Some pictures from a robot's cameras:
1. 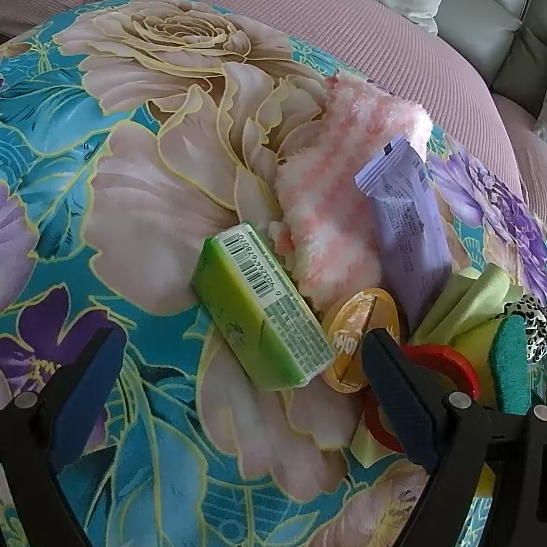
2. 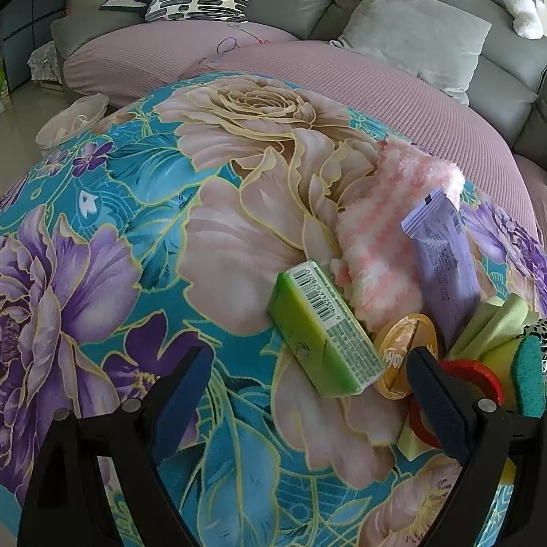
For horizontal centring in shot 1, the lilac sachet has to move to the left.
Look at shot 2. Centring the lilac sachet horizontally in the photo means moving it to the left.
